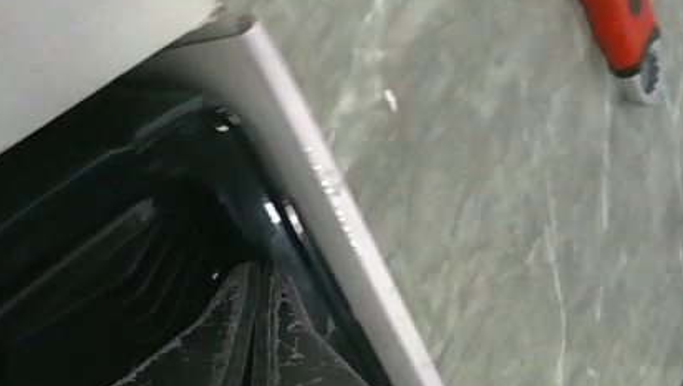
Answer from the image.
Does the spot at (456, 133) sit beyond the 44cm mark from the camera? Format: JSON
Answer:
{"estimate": false}
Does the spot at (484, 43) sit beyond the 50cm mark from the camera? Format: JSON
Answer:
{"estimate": false}
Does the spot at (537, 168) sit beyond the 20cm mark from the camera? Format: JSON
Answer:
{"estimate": true}
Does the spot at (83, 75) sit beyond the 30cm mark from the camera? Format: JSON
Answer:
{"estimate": false}
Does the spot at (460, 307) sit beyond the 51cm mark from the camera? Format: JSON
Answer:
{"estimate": false}
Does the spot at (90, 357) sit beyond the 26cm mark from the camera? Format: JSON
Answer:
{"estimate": false}
